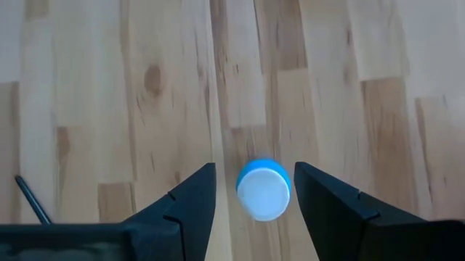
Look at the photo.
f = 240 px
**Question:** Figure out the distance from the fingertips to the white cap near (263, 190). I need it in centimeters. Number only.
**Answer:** 1.5

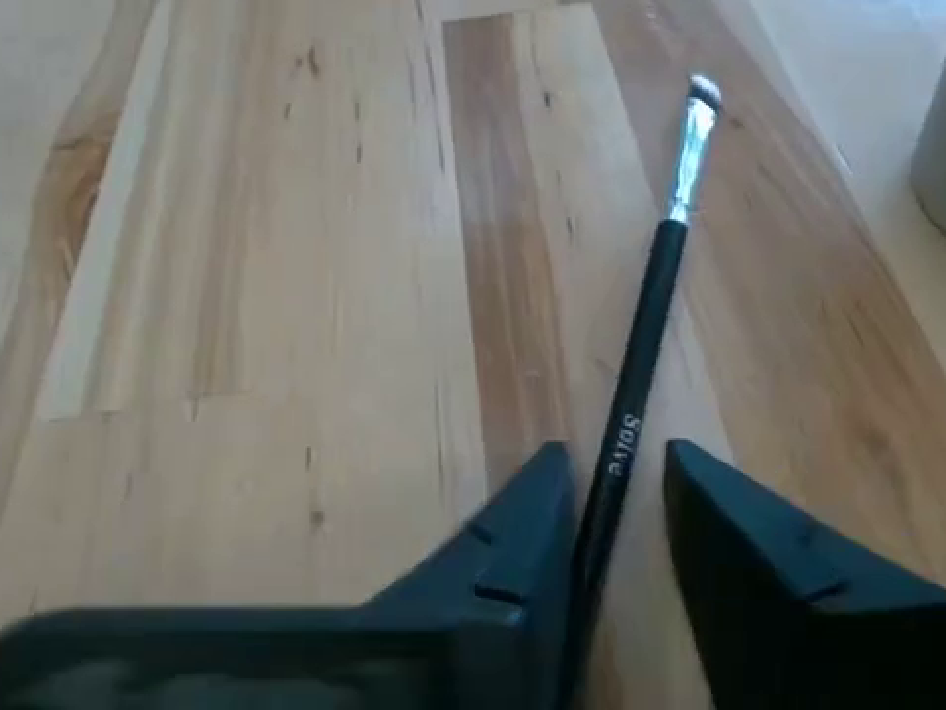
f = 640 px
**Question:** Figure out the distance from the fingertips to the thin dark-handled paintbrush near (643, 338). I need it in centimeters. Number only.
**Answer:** 2.1

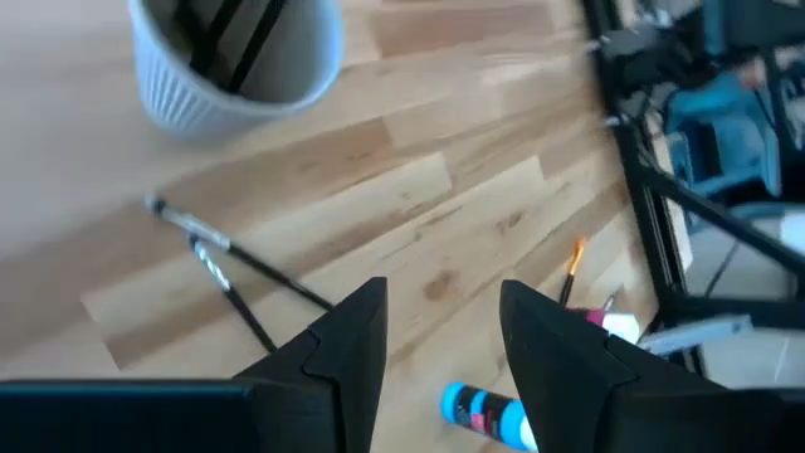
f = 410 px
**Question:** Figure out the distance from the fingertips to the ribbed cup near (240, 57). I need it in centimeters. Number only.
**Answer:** 17.2

